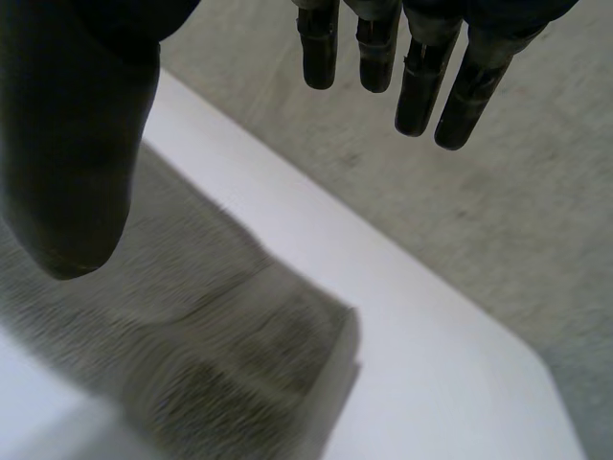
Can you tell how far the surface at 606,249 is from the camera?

21.5 in.

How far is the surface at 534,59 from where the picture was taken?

20.8 in.

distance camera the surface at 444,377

15.2 in.

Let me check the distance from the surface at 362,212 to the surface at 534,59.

13.2 in.

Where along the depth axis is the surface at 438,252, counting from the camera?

24.9 in.

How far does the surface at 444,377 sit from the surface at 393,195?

12.9 in.

